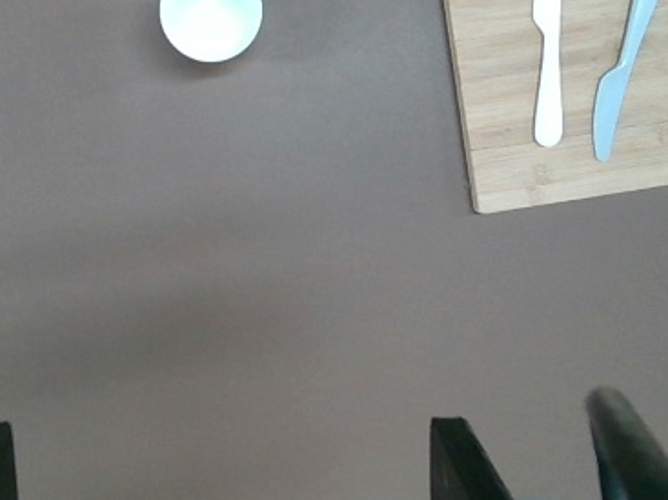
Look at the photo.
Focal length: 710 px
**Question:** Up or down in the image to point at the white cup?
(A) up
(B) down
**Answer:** A

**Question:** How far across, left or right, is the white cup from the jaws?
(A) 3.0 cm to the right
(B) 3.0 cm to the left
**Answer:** B

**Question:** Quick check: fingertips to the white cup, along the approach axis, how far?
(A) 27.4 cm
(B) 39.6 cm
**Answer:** B

